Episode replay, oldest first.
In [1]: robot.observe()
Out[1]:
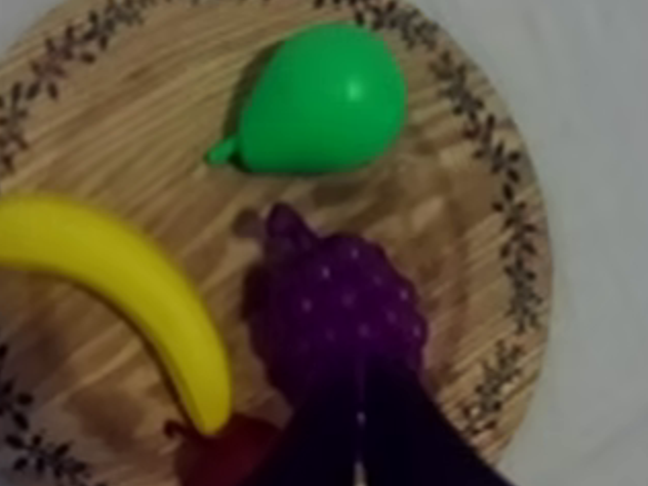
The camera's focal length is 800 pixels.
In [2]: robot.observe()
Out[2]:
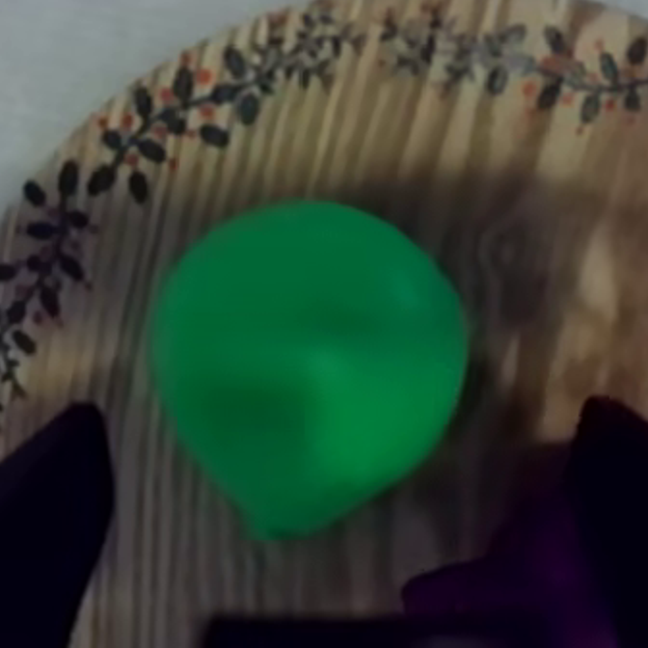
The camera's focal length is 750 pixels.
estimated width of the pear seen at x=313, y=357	67 mm.
